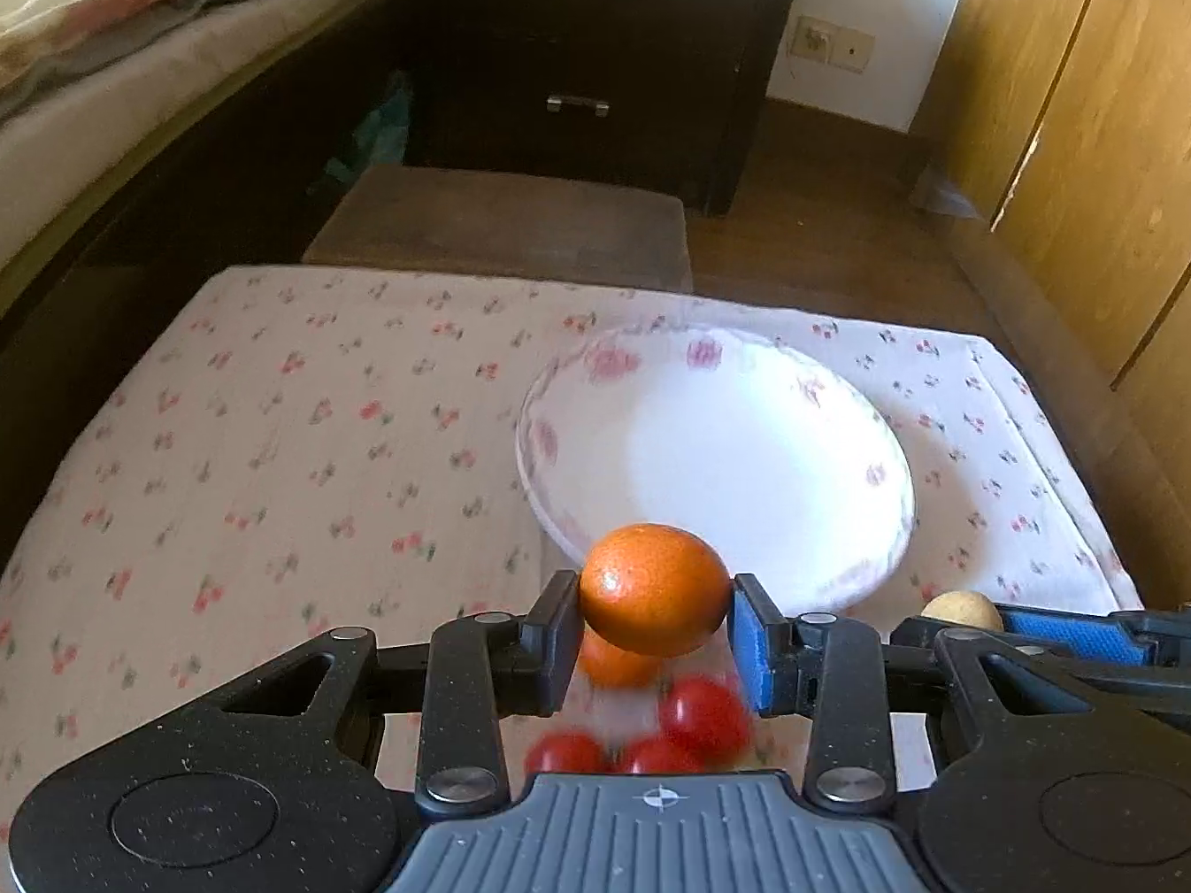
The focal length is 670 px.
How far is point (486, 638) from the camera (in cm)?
10.5
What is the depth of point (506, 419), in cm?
33.2
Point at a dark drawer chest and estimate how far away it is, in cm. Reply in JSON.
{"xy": [605, 35], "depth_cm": 81.8}
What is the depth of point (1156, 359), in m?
0.669
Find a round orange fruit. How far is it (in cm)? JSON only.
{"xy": [654, 590], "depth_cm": 13.9}
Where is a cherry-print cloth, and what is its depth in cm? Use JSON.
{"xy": [300, 463], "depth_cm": 28.0}
